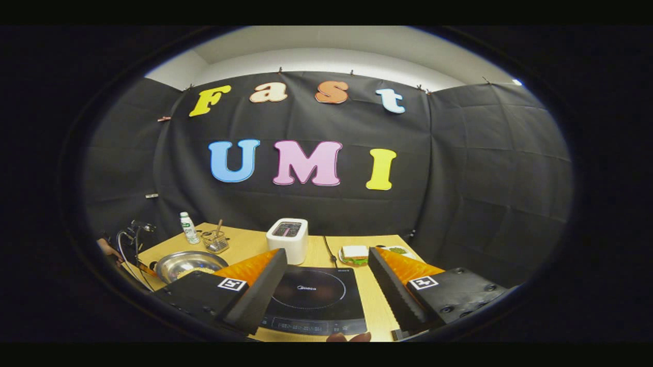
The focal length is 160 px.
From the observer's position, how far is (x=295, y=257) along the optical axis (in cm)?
44.9

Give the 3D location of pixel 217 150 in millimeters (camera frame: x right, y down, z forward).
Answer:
(-697, -260, 790)

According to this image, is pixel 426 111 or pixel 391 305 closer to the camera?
pixel 391 305

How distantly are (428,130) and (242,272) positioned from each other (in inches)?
46.82

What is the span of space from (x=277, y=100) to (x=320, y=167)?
1.869 ft

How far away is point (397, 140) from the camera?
2.774ft

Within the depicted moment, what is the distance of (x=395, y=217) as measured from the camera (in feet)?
3.009

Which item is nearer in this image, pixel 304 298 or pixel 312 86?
pixel 304 298

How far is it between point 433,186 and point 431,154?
24.7 cm

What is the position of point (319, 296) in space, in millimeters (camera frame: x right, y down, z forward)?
(-17, 321, 289)

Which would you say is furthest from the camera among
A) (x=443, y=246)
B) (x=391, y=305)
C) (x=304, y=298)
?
(x=443, y=246)

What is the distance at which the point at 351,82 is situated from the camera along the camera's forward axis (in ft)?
2.563

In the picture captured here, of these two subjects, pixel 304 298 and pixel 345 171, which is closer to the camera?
pixel 304 298

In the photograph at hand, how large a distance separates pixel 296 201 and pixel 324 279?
0.570 meters

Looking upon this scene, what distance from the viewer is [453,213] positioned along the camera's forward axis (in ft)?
2.279

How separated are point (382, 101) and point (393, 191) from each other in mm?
658

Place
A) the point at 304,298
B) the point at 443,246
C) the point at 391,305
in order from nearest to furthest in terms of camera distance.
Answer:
the point at 391,305 < the point at 304,298 < the point at 443,246

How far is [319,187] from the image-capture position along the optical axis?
871 mm

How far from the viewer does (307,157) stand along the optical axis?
84.7 centimetres

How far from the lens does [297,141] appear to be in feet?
2.735

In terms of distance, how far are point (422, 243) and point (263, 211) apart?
1.111 m

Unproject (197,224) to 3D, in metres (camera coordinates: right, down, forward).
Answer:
(-0.924, 0.301, 0.767)

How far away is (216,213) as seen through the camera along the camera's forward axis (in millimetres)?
843
